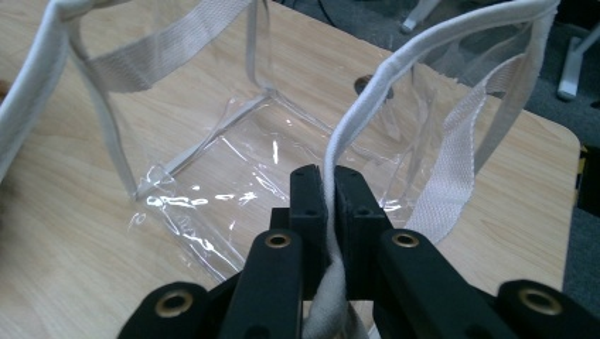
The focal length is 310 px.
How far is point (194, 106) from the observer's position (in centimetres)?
36.2

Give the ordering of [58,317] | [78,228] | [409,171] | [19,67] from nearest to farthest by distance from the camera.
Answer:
[58,317] < [78,228] < [409,171] < [19,67]

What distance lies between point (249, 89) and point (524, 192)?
1.094 ft

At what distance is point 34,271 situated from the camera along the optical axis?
0.254 m

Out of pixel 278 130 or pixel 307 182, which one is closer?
pixel 307 182

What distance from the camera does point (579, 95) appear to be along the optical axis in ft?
4.800

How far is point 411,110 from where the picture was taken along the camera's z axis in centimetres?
38.0

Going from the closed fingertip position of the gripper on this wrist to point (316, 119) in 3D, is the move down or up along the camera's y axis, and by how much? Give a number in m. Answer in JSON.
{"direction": "up", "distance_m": 0.065}

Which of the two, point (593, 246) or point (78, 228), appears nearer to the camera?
point (78, 228)

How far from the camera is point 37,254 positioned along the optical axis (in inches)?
10.28

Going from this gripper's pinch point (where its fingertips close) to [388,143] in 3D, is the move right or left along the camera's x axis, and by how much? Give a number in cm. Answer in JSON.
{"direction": "right", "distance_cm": 9.3}

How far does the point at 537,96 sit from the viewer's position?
143.1cm

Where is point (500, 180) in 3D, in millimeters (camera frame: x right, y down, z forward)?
(221, 12, 337)

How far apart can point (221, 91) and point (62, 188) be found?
7.63 inches

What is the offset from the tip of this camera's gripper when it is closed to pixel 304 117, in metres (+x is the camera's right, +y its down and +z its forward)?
(-0.002, -0.067, 0.252)

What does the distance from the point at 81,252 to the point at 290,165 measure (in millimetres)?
205

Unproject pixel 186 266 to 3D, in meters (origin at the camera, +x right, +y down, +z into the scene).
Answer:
(-0.098, 0.084, 0.266)

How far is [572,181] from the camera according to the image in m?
0.344

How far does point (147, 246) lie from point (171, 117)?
0.149 meters

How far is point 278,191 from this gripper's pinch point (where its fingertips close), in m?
0.199

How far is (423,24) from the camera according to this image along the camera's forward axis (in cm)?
164.5

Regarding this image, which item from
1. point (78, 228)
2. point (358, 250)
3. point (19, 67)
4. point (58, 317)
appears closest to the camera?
point (358, 250)

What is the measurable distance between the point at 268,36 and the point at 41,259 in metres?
0.361

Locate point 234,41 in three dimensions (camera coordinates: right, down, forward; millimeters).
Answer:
(-91, -179, 429)

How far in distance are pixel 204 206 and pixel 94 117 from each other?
0.564 ft

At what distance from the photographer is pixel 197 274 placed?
0.263 meters

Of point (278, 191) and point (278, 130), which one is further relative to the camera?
point (278, 130)
